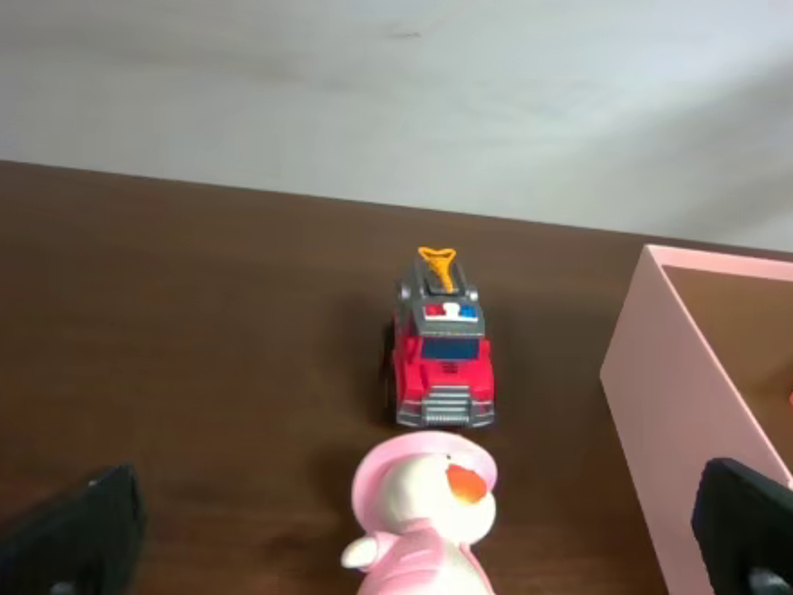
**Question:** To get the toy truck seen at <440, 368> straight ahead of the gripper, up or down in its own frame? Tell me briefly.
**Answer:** You'd move down.

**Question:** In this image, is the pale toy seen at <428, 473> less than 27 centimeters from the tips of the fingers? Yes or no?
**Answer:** yes

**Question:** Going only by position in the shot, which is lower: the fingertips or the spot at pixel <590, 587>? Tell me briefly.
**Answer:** In the shot, the spot at pixel <590, 587> appears lower than the fingertips.

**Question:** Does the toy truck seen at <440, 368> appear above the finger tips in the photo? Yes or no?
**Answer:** Yes.

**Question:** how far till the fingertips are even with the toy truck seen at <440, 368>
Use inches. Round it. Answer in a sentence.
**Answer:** The fingertips would draw even with the toy truck seen at <440, 368> after a forward move of 8 inches.

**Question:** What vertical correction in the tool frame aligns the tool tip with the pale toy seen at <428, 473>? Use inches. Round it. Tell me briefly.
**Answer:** It's 4 inches down.

